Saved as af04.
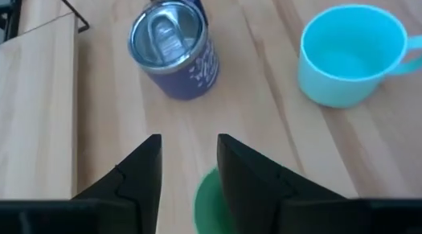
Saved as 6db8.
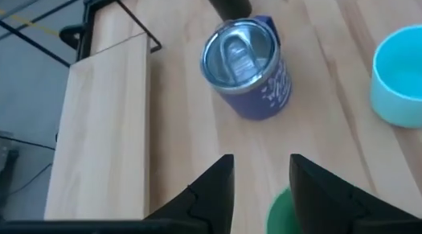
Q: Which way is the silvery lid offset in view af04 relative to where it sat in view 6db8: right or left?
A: left
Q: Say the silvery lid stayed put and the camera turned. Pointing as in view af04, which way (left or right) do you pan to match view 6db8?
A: left
